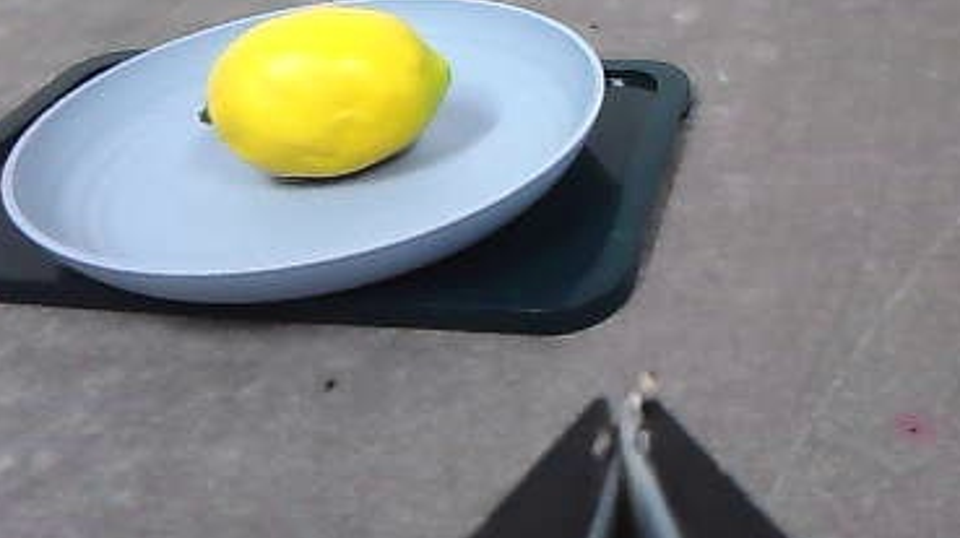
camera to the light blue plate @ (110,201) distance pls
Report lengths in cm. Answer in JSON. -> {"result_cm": 41}
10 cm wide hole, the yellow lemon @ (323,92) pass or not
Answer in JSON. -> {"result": true}
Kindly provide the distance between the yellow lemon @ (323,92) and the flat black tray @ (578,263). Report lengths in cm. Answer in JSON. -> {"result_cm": 10}
